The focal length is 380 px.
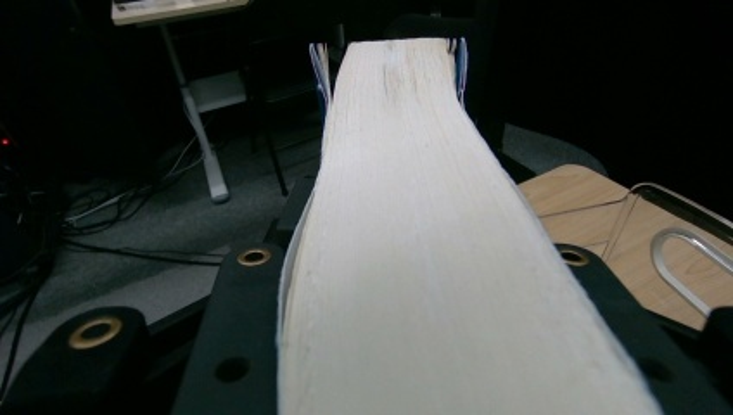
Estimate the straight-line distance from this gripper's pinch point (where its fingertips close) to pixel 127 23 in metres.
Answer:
1.308

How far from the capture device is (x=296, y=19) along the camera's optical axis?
129.3cm

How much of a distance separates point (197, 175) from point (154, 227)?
0.354 meters

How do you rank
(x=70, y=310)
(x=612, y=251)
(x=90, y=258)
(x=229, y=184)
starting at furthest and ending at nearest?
(x=229, y=184), (x=90, y=258), (x=70, y=310), (x=612, y=251)

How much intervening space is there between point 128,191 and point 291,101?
2.772 feet

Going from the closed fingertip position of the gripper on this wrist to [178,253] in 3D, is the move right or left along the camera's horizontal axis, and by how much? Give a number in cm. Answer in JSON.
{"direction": "left", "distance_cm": 67.6}

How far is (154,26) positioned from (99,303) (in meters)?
1.046

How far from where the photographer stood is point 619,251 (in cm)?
38.7

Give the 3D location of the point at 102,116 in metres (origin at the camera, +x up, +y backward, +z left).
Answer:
(0.319, -1.316, 0.929)

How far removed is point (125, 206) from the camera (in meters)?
1.567

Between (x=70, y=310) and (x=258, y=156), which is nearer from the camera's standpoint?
(x=70, y=310)

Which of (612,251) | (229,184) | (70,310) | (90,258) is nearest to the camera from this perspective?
(612,251)

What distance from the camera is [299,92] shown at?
1.405m

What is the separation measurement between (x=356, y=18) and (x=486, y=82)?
83.3cm

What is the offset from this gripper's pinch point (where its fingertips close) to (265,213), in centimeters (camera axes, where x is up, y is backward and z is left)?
(-2.0, -136.9, 40.4)

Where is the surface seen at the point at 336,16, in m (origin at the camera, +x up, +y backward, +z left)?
(0.718, -1.405, 0.107)

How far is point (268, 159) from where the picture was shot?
1.799 meters

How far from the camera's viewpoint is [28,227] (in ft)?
4.167

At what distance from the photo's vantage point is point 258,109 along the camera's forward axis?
1.416 meters

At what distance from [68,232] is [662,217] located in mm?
1802

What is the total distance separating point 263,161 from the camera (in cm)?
179.2

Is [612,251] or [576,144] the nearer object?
[612,251]

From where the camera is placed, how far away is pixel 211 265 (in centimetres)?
128.2

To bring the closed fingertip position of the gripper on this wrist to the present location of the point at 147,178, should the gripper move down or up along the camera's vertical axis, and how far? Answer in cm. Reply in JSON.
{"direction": "up", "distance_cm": 11.9}

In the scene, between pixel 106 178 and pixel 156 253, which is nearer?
pixel 156 253

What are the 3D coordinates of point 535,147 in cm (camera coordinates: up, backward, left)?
(23.3, -147.7, -67.4)

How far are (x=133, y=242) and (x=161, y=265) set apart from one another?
0.640 feet
